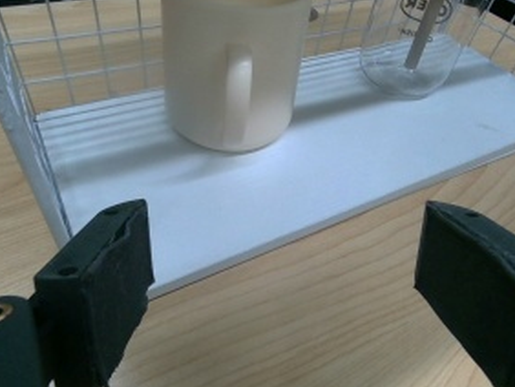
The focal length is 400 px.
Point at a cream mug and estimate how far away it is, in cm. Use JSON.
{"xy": [234, 24], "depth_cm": 18.7}
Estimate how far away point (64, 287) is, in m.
0.067
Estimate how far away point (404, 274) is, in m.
0.224
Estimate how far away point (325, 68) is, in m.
0.329
